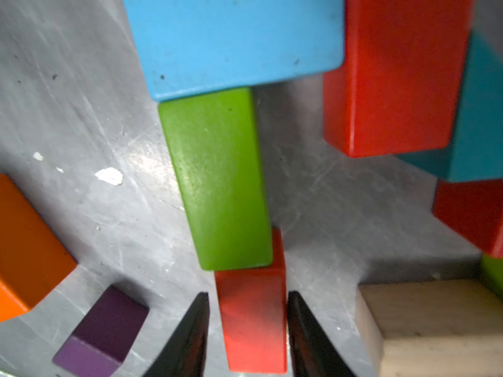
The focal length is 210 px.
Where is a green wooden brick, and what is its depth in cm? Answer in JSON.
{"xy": [210, 131], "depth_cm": 6.7}
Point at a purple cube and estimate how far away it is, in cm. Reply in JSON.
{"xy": [95, 350], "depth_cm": 10.6}
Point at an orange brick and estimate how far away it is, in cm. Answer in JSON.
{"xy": [0, 259], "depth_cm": 9.6}
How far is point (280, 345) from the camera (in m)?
0.095
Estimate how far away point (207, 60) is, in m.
0.061
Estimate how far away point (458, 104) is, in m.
0.060
